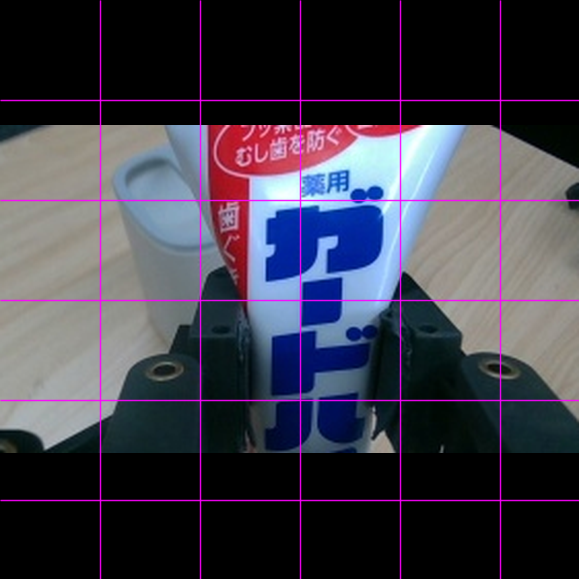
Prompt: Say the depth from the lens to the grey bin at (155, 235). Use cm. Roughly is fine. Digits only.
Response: 20

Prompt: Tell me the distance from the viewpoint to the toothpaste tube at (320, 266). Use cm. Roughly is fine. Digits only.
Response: 9

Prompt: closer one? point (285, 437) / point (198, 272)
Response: point (285, 437)

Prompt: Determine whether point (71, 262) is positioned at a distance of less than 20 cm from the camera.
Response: No.

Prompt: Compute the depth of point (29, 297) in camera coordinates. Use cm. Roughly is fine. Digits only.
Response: 30

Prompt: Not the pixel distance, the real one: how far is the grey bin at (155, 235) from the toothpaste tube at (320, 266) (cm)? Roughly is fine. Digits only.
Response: 14

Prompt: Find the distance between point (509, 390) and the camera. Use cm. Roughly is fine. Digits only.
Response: 7

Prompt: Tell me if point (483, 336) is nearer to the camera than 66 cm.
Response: Yes.

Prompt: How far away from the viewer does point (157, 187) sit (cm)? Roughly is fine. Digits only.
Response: 22

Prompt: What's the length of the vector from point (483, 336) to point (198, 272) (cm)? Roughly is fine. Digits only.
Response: 22

